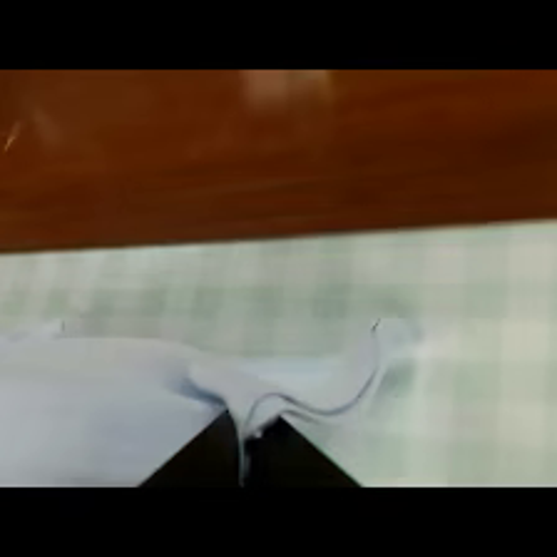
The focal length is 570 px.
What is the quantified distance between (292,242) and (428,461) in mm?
291

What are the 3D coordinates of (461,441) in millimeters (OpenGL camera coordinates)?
(206, -124, -536)

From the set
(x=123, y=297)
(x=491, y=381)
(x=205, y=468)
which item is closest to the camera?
(x=205, y=468)

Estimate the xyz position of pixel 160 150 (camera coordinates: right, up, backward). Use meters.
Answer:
(-0.117, 0.228, -0.817)

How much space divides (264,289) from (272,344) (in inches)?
2.71

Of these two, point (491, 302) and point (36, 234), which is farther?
point (36, 234)

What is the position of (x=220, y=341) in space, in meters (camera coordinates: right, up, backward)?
(-0.026, -0.038, -0.667)

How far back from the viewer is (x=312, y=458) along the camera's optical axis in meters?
0.149

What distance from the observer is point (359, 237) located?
654mm

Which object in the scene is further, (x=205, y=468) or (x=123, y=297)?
(x=123, y=297)

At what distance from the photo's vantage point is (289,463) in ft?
0.469

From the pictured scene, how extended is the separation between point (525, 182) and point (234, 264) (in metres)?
0.333

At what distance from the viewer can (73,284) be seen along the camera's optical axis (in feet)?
2.582

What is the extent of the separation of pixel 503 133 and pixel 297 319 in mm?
309

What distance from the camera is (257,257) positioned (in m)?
0.688

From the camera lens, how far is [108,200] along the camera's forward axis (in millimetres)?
823

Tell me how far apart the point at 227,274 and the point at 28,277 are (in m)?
0.318

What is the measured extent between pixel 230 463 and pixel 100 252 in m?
0.682

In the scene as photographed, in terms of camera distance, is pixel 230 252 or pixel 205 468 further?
pixel 230 252

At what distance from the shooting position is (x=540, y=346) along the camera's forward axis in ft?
1.760

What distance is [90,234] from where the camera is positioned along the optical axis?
81.2 centimetres

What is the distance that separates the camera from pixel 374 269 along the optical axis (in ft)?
2.043

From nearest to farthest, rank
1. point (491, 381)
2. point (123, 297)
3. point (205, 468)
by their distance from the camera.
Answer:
point (205, 468) → point (491, 381) → point (123, 297)
